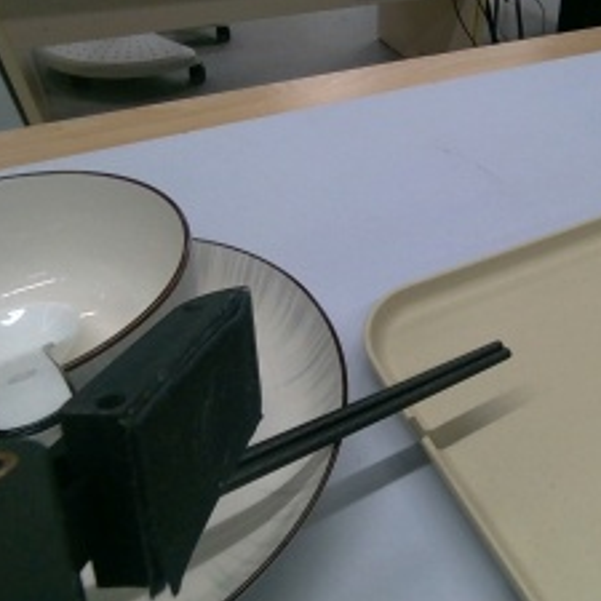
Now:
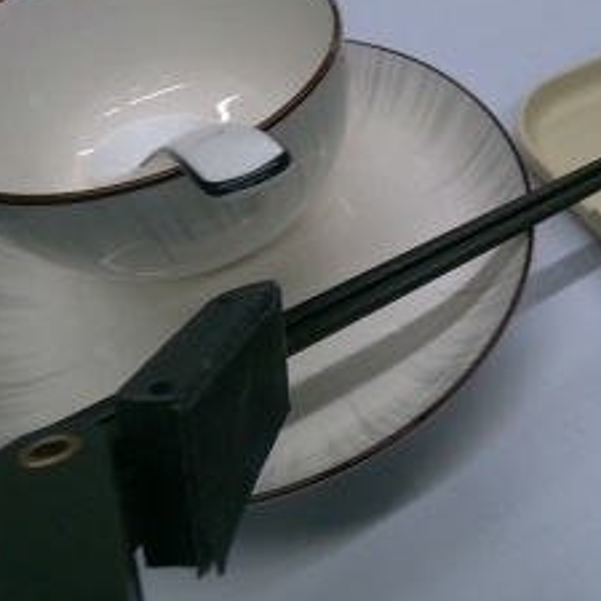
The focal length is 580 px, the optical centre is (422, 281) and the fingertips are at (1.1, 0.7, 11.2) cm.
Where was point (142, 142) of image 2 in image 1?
[9, 331]
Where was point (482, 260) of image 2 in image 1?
[305, 461]
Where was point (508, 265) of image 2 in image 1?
[314, 474]
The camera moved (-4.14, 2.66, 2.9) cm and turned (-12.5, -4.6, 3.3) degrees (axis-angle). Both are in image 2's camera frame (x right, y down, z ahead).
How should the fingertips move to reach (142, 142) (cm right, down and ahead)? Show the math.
Match in image 1: (9, 331)
Lens distortion: small
With the camera's turn undone = (9, 331) rotated by (12.5, 4.6, -3.3) degrees = (75, 226)
Shift in y = 226 - 142 = 84 px
Pixels from centre = 226 - 281 = -55 px
Depth = (focal length × move down - pixels from centre × move ahead) / shift = (580 × 2.66 - (-55) × 2.9) / 84 = (1542.8 - (-159.5)) / 84 = 1702.3 / 84 = 20.3 cm
Right of the camera = (x - centre x) × depth / focal length = (142 - 422) × 20.3 / 580 = -9.8 cm
Down from the camera = (y - centre y) × depth / focal length = (142 - 281) × 20.3 / 580 = -4.9 cm
Offset = (right, down, depth) - fingertips = (-9.8, -4.9, 20.3) - (1.1, 0.7, 11.2) = (-10.9, -5.6, 9.1) cm
If I closed now, would that point be between the fingertips? no
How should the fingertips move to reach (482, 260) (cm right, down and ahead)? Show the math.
Match in image 1: (305, 461)
Lens distortion: small
With the camera's turn undone = (305, 461) rotated by (12.5, 4.6, -3.3) degrees = (363, 333)
Shift in x = 363 - 482 = -119 px
Pixels from centre = 363 - 422 = -59 px
Depth = (focal length × move right - pixels from centre × move ahead) / shift = (580 × (-4.14) - (-59) × 2.9) / (-119) = (-2401.2 - (-171.1)) / (-119) = -2230.1 / (-119) = 18.7 cm
Right of the camera = (x - centre x) × depth / focal length = (482 - 422) × 18.7 / 580 = 1.9 cm
Down from the camera = (y - centre y) × depth / focal length = (260 - 281) × 18.7 / 580 = -0.7 cm
Offset = (right, down, depth) - fingertips = (1.9, -0.7, 18.7) - (1.1, 0.7, 11.2) = (0.8, -1.4, 7.5) cm
If I closed now, would that point be between the fingertips? no
